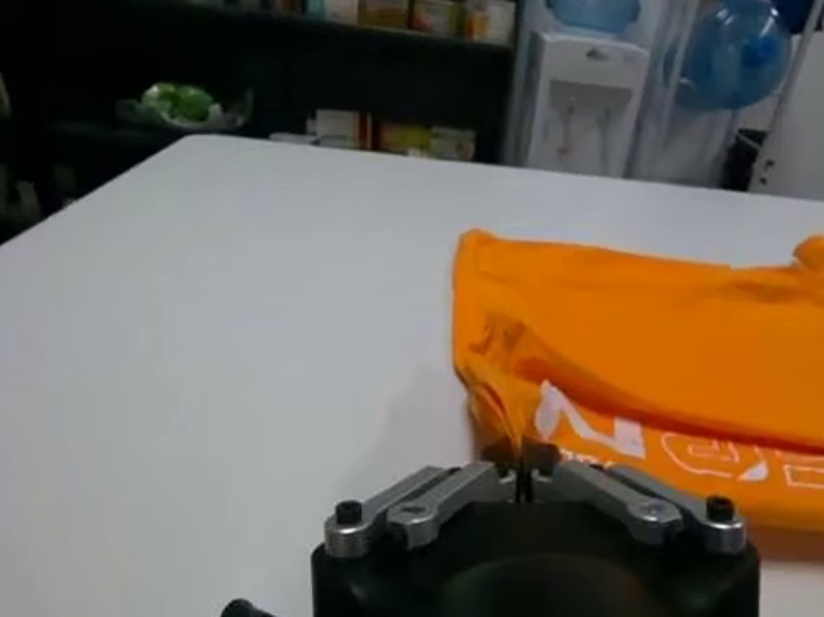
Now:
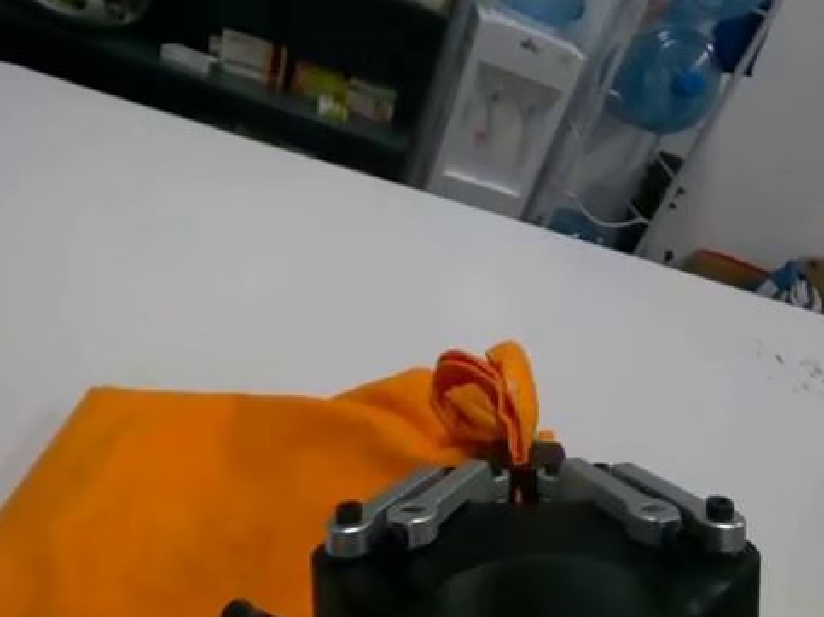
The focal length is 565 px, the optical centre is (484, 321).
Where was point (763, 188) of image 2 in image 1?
out of view
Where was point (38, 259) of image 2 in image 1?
[293, 247]
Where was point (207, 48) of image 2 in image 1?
[305, 130]
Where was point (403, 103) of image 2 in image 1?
[481, 140]
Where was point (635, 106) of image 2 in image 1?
[708, 87]
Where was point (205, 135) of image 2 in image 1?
[365, 158]
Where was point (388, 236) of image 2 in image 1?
[541, 204]
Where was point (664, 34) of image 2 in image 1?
[723, 12]
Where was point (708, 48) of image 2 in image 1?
[773, 13]
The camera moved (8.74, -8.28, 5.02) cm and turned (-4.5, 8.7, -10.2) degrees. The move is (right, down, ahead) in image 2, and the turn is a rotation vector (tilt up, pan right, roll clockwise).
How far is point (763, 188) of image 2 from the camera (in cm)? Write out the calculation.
Same point in image 1: out of view, so can't triangulate
Depth ≈ 206.4 cm
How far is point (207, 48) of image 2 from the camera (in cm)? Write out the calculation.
Same point in image 1: (305, 130)
Lens distortion: small
Corrected for the turn = (305, 130) rotated by (4.5, -8.7, 10.2) degrees = (243, 26)
Shift in x = 243 - 207 = 36 px
Pixels from centre = 243 - 484 = -241 px
Depth = (focal length × move right - pixels from centre × move ahead) / shift = (565 × 8.74 - (-241) × 5.02) / 36 = (4938.1 - (-1209.82)) / 36 = 6147.92 / 36 = 170.8 cm
